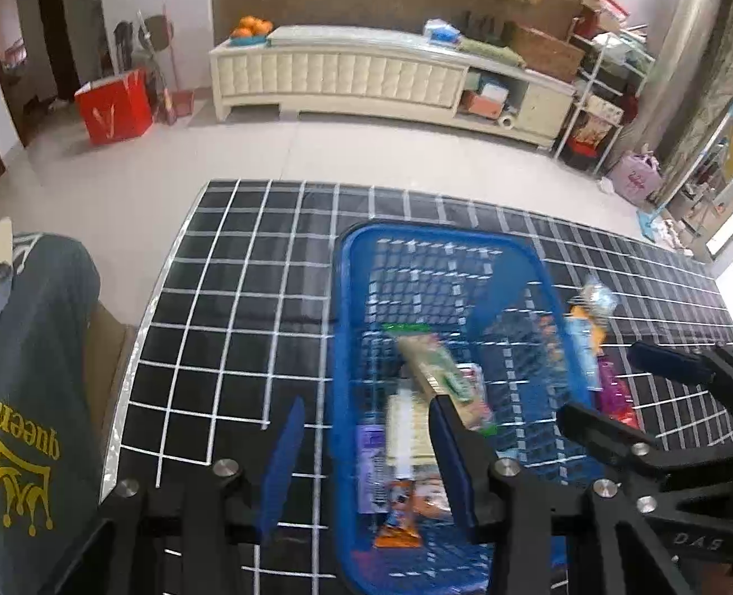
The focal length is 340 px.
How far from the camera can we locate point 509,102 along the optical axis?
1438mm

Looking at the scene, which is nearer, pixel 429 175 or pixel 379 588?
pixel 379 588

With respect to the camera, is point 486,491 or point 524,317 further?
point 524,317

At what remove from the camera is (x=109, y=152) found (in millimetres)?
1287

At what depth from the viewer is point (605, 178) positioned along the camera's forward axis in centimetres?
152.0

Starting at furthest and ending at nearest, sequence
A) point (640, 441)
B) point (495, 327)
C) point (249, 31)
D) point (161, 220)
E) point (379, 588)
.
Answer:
point (249, 31) > point (161, 220) > point (495, 327) > point (379, 588) > point (640, 441)

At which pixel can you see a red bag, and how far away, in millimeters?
[113, 106], 1155 millimeters

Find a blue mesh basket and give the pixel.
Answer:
[437,231]

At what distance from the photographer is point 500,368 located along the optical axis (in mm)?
352

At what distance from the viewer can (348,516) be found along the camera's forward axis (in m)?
0.151

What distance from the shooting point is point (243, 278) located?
38.6 centimetres

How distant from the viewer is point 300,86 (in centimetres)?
133.5

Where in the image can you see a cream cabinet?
[359, 78]

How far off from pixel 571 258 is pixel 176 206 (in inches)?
47.75

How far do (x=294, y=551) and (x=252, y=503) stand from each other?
23.6 centimetres

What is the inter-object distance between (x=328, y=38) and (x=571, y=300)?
1400 mm

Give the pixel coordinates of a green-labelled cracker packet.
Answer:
(440, 374)

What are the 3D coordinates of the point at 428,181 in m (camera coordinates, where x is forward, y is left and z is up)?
(1.270, -0.240, 0.453)

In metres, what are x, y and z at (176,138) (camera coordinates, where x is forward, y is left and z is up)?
(1.350, 0.916, 0.786)

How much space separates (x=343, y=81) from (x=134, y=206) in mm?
1033

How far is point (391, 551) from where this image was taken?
0.231m
